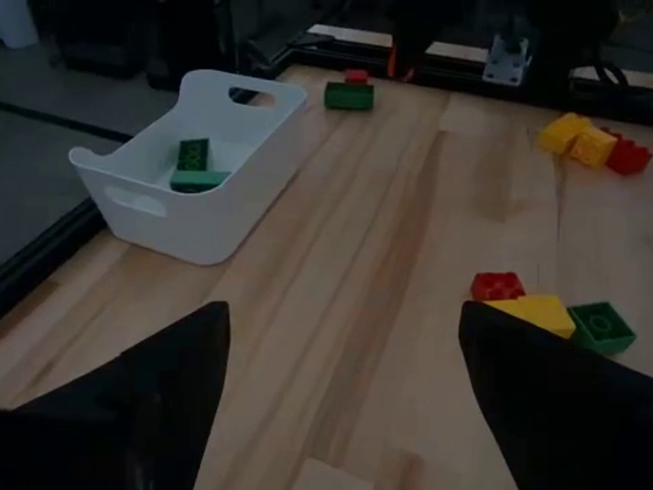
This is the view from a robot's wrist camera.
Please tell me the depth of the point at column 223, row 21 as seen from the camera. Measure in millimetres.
2357 millimetres
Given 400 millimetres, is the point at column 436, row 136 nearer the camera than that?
no
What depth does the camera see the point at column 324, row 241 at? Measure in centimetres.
39.6 centimetres
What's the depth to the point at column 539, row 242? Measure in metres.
0.403 metres
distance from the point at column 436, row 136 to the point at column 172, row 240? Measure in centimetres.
34.0 centimetres
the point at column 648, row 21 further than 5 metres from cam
no
